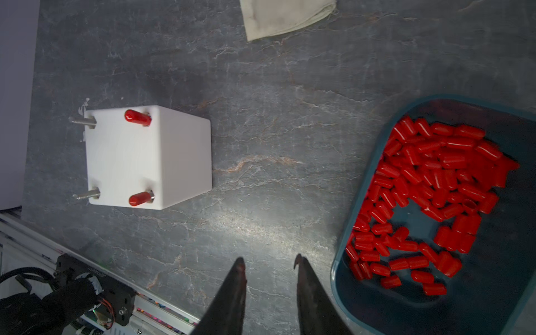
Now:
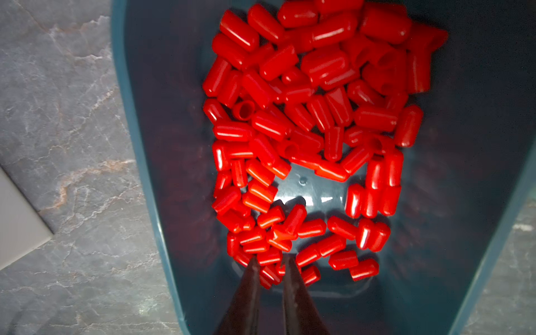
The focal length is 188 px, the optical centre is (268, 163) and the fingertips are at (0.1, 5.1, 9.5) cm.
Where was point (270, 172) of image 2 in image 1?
[396, 200]
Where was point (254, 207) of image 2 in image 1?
[376, 218]
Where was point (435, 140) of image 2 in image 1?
[503, 215]
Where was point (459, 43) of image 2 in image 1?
[525, 171]
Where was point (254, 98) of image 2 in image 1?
[409, 158]
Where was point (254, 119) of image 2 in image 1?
[404, 168]
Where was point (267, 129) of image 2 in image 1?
[410, 175]
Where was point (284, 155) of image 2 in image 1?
[413, 192]
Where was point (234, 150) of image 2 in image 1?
[379, 180]
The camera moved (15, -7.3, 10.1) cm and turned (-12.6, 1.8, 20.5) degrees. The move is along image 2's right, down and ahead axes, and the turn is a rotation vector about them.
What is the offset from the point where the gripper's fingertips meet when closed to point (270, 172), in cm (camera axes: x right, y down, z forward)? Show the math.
In image 1: (396, 200)
Lens distortion: small
With the camera's turn undone = (396, 200) rotated by (12.6, -1.8, -20.5) degrees = (386, 113)
Parallax in x = 386 - 270 = 116 px
Pixels from centre = 386 - 268 = 118 px
Depth = (focal length * move right - pixels from centre * move ahead) / parallax = (188 * 15 - 118 * 10.1) / 116 = (2820 - 1191.8) / 116 = 1628.2 / 116 = 14.0 cm
Right of the camera = (x - centre x) * depth / focal length = (270 - 268) * 14.0 / 188 = 0.1 cm
Down from the camera = (y - centre y) * depth / focal length = (172 - 163) * 14.0 / 188 = 0.7 cm
Offset = (right, down, depth) - fingertips = (0.1, 0.7, 14.0) - (0.1, 5.1, 9.5) = (0.0, -4.4, 4.5) cm
Would the fingertips close on that exact spot? no
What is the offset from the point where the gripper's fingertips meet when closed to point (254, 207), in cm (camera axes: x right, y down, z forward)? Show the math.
In image 1: (376, 218)
Lens distortion: small
With the camera's turn undone = (376, 218) rotated by (12.6, -1.8, -20.5) degrees = (371, 137)
Parallax in x = 371 - 254 = 117 px
Pixels from centre = 371 - 268 = 103 px
Depth = (focal length * move right - pixels from centre * move ahead) / parallax = (188 * 15 - 103 * 10.1) / 117 = (2820 - 1040.3) / 117 = 1779.7 / 117 = 15.2 cm
Right of the camera ~ -1.2 cm
Down from the camera ~ 3.4 cm
Offset = (right, down, depth) - fingertips = (-1.2, 3.4, 15.2) - (0.1, 5.1, 9.5) = (-1.3, -1.7, 5.7) cm
Would the fingertips close on that exact spot? no
